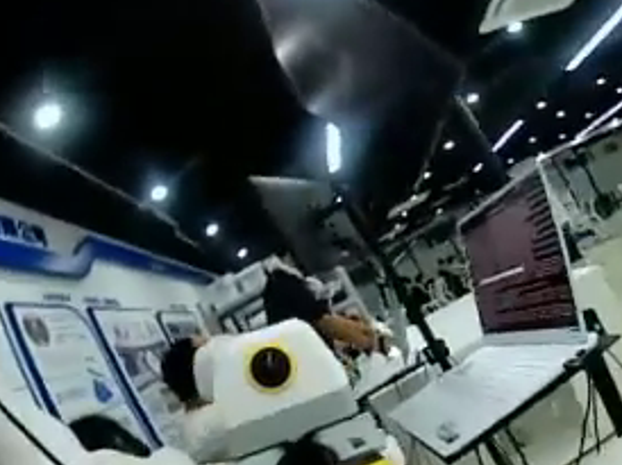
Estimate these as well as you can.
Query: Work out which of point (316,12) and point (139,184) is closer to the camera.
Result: point (316,12)
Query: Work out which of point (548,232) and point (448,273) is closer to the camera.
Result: point (548,232)
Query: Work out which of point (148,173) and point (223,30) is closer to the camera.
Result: point (223,30)
